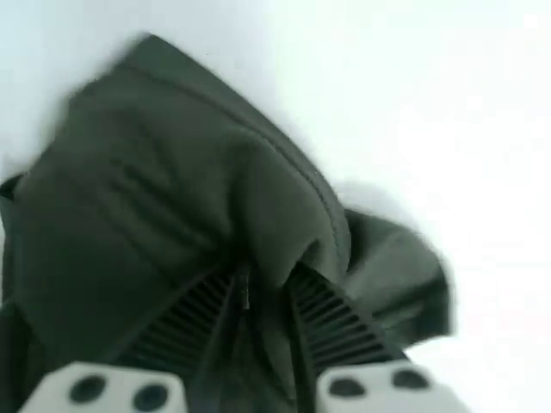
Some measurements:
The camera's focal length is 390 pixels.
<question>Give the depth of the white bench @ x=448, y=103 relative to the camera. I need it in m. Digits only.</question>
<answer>0.140</answer>
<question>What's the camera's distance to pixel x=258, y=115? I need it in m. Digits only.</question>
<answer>0.139</answer>
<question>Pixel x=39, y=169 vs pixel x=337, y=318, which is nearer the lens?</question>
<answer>pixel x=337, y=318</answer>
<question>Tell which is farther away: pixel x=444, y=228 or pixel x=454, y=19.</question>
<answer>pixel x=444, y=228</answer>
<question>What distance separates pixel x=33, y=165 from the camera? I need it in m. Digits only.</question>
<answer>0.146</answer>
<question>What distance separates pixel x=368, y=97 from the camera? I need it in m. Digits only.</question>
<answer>0.140</answer>
